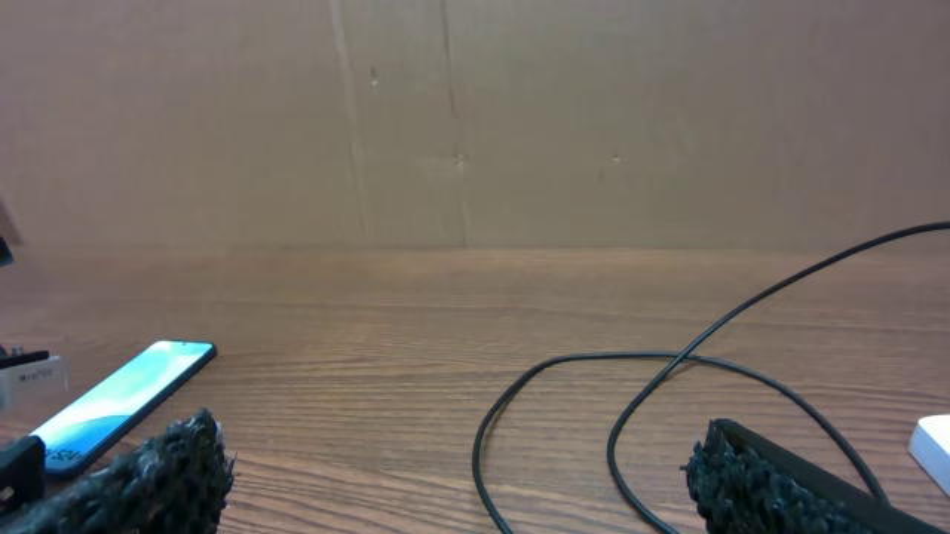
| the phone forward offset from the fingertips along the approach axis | 22.3 centimetres |
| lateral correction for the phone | Left 30.2 centimetres |
